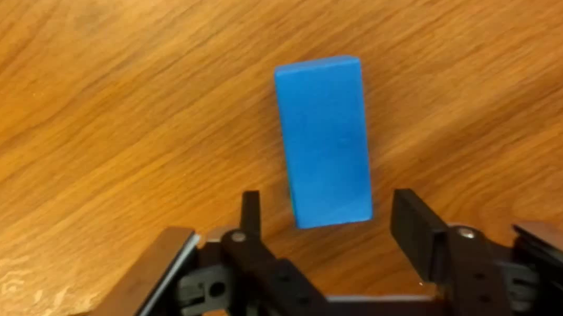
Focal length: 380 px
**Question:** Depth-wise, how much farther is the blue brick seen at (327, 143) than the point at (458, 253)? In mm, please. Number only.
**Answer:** 48

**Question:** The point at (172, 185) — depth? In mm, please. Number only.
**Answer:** 186

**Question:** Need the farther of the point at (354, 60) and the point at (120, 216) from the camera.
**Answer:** point at (120, 216)

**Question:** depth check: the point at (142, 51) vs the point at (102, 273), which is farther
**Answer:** point at (102, 273)

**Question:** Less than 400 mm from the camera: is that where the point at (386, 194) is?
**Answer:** Yes.

